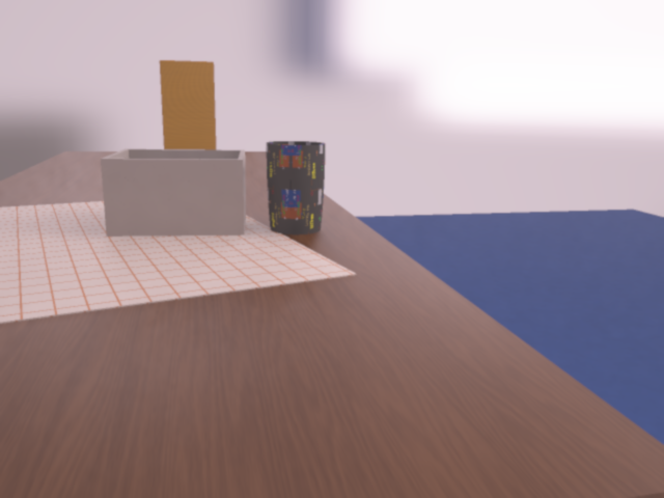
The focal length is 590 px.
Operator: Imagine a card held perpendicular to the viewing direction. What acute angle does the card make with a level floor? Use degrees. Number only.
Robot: 76
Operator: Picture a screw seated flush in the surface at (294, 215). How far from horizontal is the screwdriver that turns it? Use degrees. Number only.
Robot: 4
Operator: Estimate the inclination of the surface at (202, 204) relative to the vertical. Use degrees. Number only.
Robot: 0
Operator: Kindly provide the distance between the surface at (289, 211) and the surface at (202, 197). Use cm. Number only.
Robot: 9.8
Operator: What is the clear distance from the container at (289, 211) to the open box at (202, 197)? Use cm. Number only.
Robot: 2.6
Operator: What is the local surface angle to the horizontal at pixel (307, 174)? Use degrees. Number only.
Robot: 89
